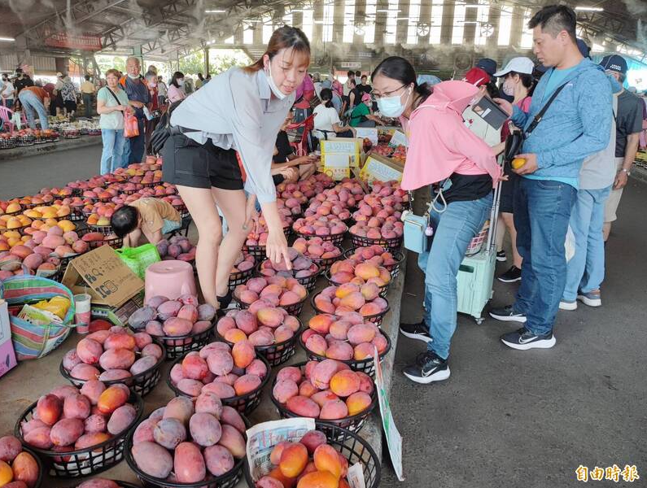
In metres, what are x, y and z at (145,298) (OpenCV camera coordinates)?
(-0.93, 0.29, 2.47)

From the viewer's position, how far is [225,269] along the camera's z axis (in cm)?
259

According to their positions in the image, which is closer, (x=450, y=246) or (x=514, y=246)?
(x=450, y=246)

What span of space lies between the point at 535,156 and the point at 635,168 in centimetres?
932

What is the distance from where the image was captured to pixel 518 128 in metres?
2.70

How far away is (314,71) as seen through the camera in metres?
32.4

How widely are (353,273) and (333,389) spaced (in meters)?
1.14

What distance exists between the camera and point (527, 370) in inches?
102

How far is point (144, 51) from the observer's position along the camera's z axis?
95.3ft

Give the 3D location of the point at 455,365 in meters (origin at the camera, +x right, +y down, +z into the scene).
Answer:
(0.74, 0.68, 2.64)

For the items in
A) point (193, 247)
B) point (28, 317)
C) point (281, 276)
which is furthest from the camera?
point (193, 247)

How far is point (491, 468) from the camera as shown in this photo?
190 cm

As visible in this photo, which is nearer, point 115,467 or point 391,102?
point 115,467

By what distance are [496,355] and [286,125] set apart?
3.97 m

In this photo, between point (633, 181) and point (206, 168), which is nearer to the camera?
point (206, 168)

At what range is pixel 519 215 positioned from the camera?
9.34 feet

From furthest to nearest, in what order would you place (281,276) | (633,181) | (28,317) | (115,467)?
(633,181) > (281,276) > (28,317) > (115,467)

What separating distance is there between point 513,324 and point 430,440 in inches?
53.3

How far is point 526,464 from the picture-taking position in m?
1.92

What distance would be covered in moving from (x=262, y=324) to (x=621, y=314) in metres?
2.69

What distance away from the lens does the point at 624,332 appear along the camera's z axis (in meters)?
3.08

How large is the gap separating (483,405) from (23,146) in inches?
419

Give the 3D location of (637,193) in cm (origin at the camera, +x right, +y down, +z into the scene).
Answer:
(516, -82, 778)
